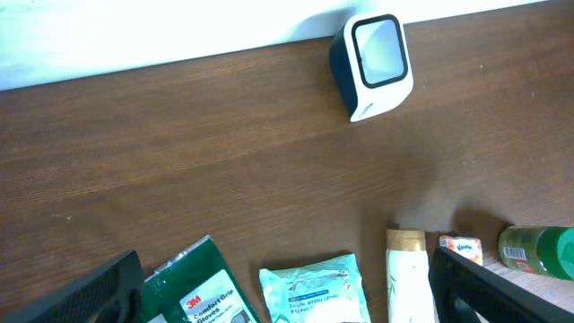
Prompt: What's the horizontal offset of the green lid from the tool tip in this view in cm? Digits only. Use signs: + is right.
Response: 33.1

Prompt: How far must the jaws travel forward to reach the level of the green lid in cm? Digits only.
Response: 20.4

